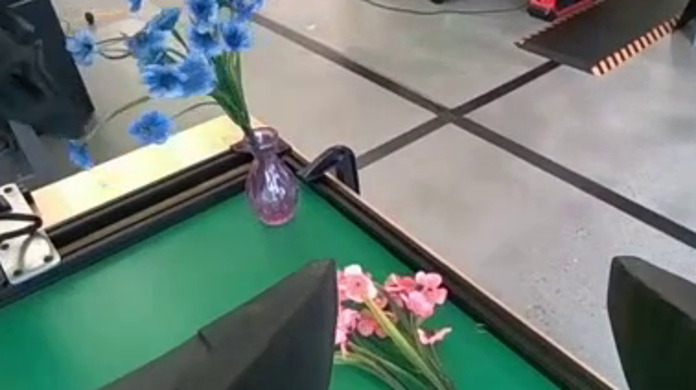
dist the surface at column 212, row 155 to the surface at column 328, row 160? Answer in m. 0.161 m
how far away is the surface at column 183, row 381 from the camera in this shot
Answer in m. 0.065 m
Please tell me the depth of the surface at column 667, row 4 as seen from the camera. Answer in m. 3.090 m
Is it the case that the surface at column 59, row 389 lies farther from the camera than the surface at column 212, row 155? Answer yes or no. No
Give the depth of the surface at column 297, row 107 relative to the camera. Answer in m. 2.583 m
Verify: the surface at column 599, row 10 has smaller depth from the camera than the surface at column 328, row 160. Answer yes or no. No
